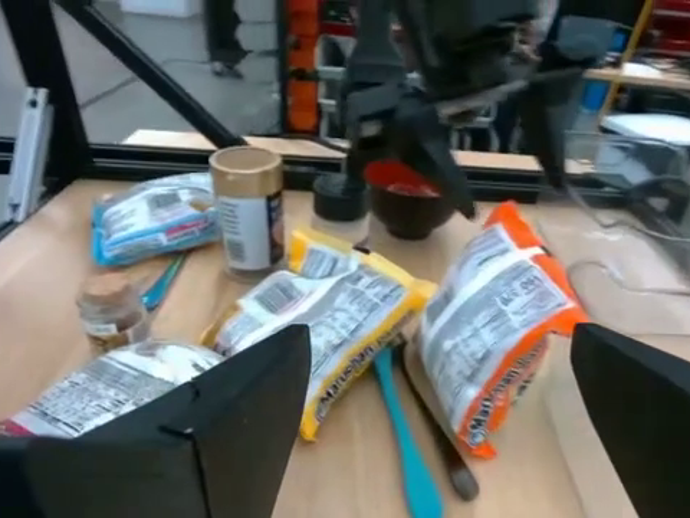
<question>To get to the teal utensil seen at column 423, row 497, what vertical direction in the photo does the container seen at column 246, row 167 need to move in?</question>
<answer>down</answer>
<question>Gripper fixed: must the container seen at column 246, row 167 move left to align with it? Reply YES or NO.</question>
<answer>NO</answer>
<question>To bring the teal utensil seen at column 423, row 497 to the container seen at column 246, row 167, should the robot move it toward the left or the right side of the image?</question>
<answer>left</answer>
<question>i'm wondering: would 4.6 centimetres forward leave the fingertips short of the teal utensil seen at column 423, row 497? Reply YES or NO.</question>
<answer>YES</answer>
